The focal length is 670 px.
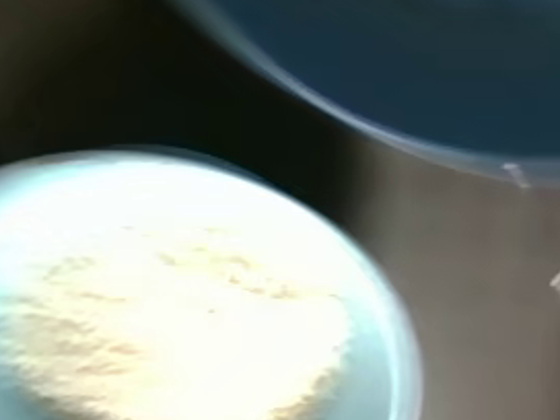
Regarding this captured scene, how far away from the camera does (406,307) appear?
19.9 centimetres

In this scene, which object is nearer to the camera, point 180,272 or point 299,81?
point 299,81

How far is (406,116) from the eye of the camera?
0.134m

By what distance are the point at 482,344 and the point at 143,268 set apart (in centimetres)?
10.7

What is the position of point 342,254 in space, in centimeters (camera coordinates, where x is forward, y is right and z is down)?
(18.7, 1.8, 1.3)

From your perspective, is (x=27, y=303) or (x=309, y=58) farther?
(x=27, y=303)

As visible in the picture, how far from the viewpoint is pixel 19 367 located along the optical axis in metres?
0.189

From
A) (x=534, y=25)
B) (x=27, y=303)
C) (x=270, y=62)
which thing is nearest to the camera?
(x=270, y=62)

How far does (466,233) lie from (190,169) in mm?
80

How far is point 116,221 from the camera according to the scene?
0.179 m

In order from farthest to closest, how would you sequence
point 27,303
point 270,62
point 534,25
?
point 27,303 → point 534,25 → point 270,62

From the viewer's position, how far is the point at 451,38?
0.156 metres

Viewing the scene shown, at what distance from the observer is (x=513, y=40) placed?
159 millimetres

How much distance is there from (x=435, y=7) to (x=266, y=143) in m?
0.053

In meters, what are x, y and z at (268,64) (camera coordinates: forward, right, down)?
(0.125, -0.002, -0.026)

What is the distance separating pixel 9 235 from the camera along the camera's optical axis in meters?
0.179

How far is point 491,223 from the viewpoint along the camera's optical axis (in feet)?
0.628

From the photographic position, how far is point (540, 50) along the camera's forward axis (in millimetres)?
157

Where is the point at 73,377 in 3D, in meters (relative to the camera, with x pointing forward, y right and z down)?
(0.191, -0.059, 0.048)

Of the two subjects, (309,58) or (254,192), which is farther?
(254,192)

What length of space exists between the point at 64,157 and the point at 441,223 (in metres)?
0.104

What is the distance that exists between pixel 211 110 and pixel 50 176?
0.146ft

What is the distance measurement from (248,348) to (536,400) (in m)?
0.100
